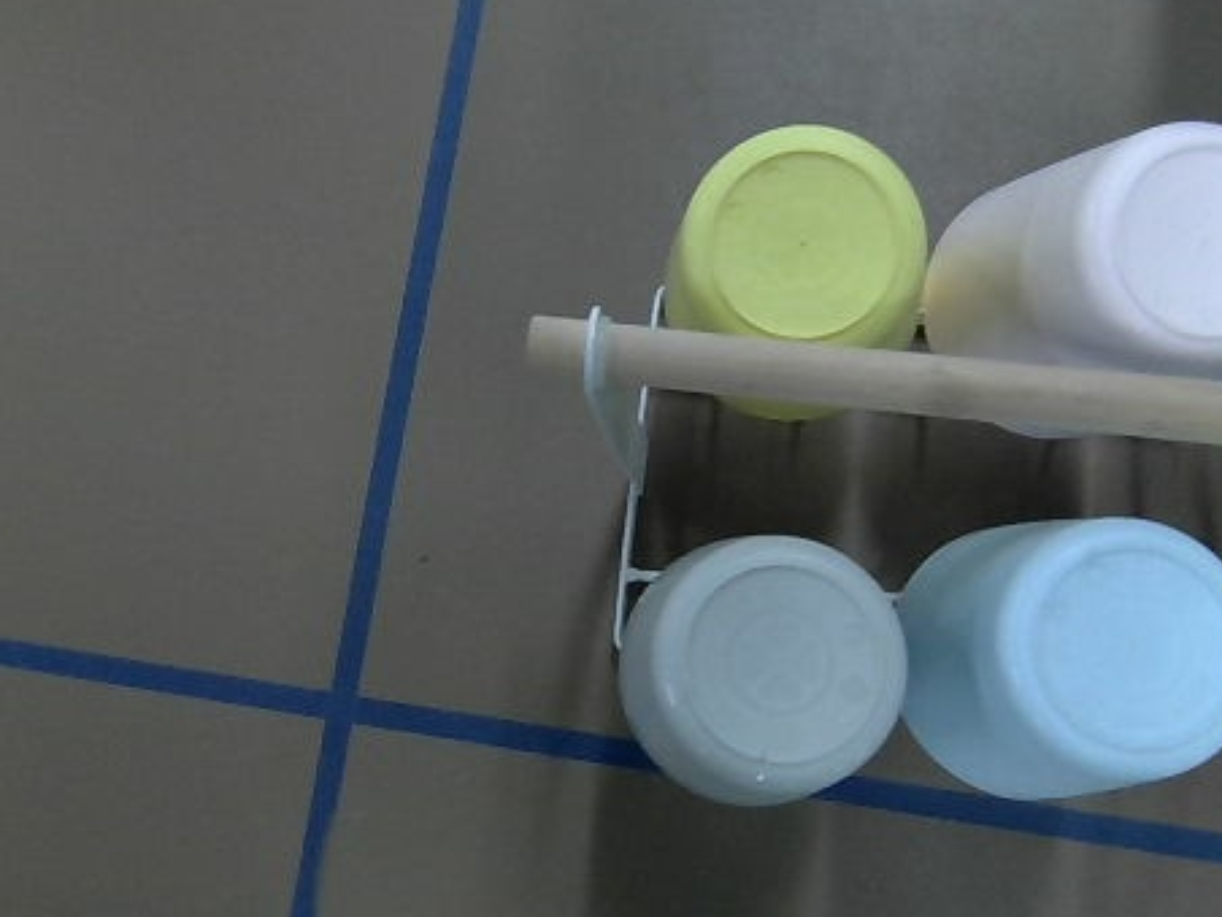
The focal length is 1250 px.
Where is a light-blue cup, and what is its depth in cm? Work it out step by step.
Position in the image: (1082, 653)
Edges: (1077, 523), (1084, 793)
Size in the image = sqrt((1084 - 1077)^2 + (793 - 523)^2) = 270 px
Real size: about 6.1 cm
Distance = focal length * real size / size in the image = 1250 * 6.1 / 270 = 28.2 cm
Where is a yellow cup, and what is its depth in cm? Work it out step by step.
Position in the image: (801, 242)
Edges: (683, 219), (925, 246)
Size in the image = sqrt((925 - 683)^2 + (246 - 219)^2) = 244 px
Real size: about 5.6 cm
Distance = focal length * real size / size in the image = 1250 * 5.6 / 244 = 28.7 cm
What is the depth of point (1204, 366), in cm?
28.4
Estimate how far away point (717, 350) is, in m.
0.274
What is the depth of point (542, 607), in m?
0.445
